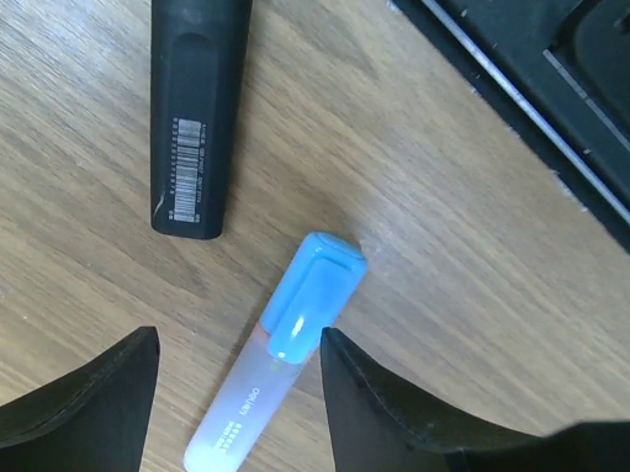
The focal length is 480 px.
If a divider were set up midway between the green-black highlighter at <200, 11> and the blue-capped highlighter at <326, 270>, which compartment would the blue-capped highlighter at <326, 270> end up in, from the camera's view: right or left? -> right
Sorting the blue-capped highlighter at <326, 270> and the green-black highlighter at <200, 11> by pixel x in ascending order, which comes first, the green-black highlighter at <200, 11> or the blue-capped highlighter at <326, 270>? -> the green-black highlighter
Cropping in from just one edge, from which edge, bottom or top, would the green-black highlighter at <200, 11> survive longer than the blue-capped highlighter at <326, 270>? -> bottom
